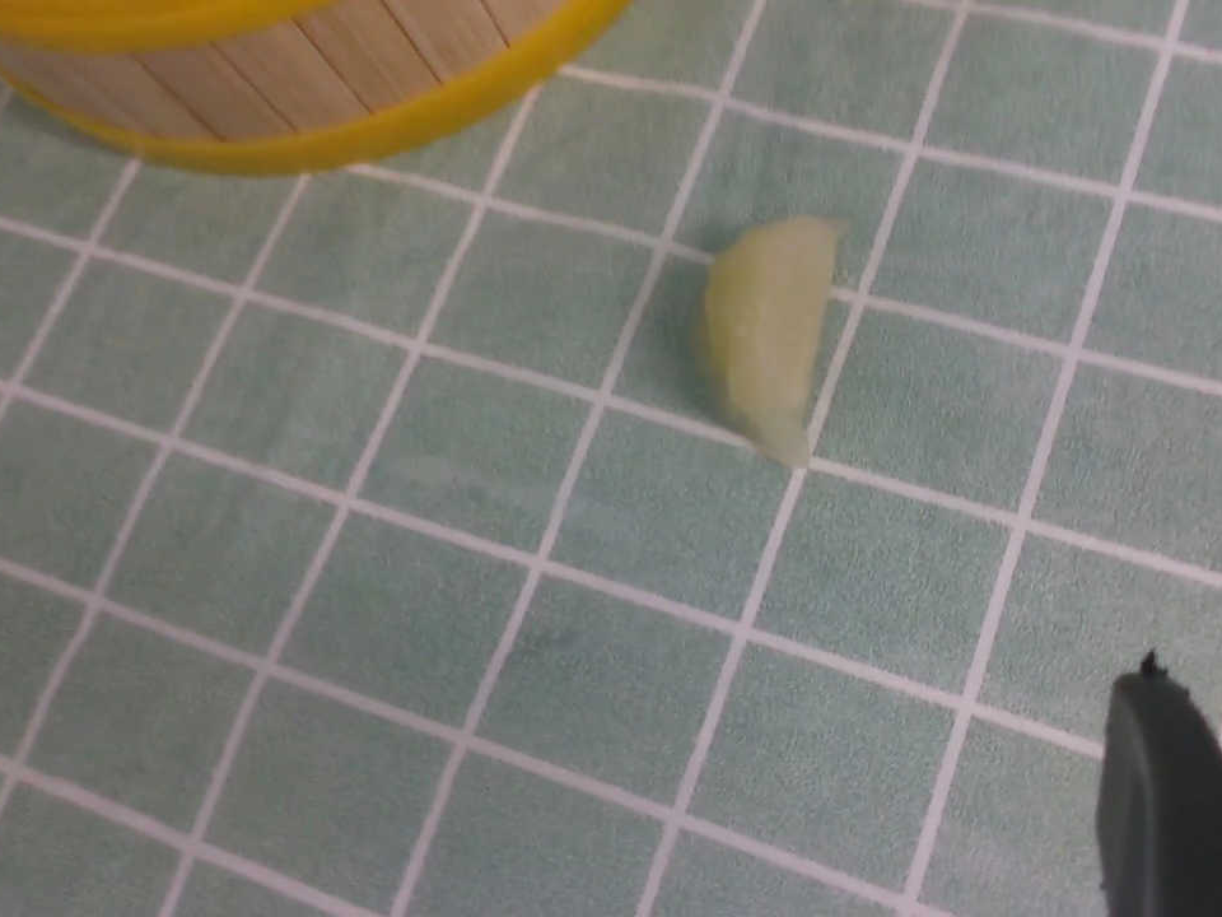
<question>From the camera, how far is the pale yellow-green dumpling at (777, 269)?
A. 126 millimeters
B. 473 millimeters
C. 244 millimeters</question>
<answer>C.</answer>
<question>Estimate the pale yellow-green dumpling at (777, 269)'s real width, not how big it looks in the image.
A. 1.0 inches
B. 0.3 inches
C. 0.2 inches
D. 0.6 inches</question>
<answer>A.</answer>
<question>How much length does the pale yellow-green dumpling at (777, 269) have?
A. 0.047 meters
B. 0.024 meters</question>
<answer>A.</answer>
